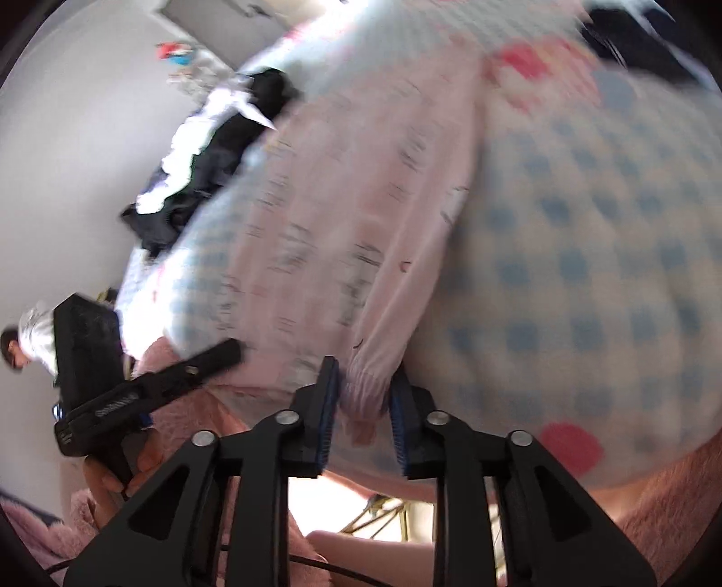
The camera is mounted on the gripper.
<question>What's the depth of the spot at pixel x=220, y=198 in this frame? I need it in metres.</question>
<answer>0.386 m</answer>
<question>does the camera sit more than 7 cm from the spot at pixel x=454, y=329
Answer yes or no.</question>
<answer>yes</answer>
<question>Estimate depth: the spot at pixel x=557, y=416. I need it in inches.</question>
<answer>3.7 in</answer>
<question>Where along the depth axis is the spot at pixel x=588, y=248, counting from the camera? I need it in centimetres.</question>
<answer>10.0 cm</answer>
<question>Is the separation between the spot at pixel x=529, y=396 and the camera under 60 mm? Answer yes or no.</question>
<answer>no</answer>
